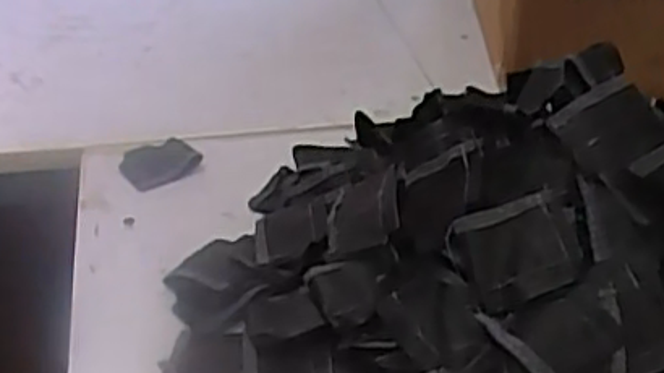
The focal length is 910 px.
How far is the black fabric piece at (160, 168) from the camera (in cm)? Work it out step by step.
Endpoints: (122, 176), (198, 151)
Physical size ≈ 6.0 cm
Size in pixels = √((198 − 122)² + (176 − 151)²) = 80 px
Distance from the camera = focal length × physical size / size in pixels = 910 × 6.0 / 80 = 68.2 cm
